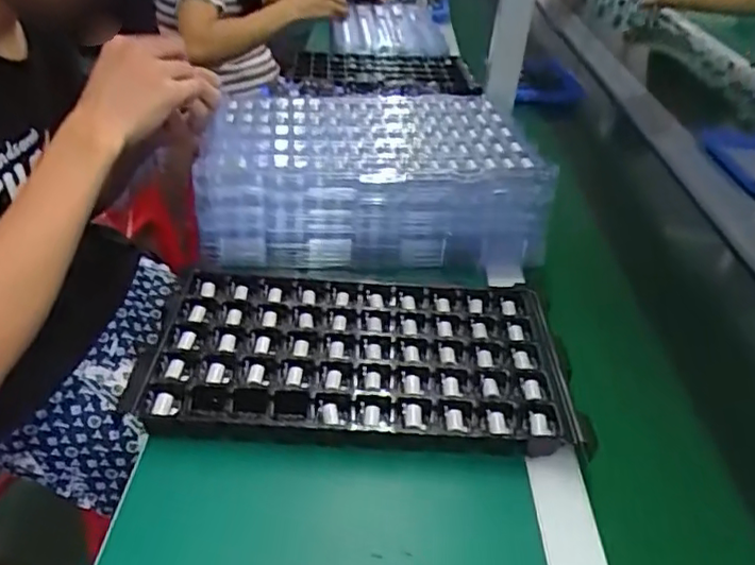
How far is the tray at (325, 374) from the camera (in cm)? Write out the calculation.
Opposite edges: (123, 392), (577, 415)
True size ≈ 40.5 cm
Size in the image = √((577 - 123)² + (415 - 392)²) = 455 px
Focal length ≈ 650 px
Depth = focal length · true size / size in the image = 650 · 40.5 / 455 = 57.9 cm
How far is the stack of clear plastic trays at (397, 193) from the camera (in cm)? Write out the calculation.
Opposite edges: (193, 184), (555, 179)
True size ≈ 40.9 cm
Size in the image = √((555 - 193)² + (184 - 179)²) = 362 px
Depth = focal length · true size / size in the image = 650 · 40.9 / 362 = 73.4 cm
